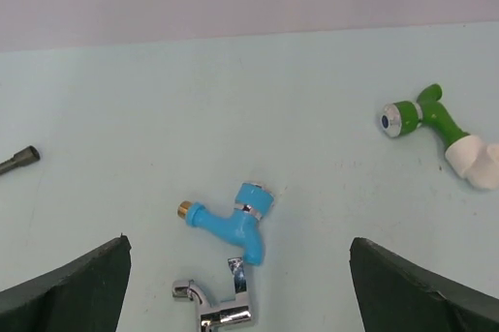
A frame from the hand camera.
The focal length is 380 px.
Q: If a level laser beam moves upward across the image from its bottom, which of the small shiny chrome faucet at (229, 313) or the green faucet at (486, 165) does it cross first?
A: the small shiny chrome faucet
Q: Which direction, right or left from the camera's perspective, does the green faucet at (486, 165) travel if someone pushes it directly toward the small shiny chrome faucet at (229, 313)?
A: left
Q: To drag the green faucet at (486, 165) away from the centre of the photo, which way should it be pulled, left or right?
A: right
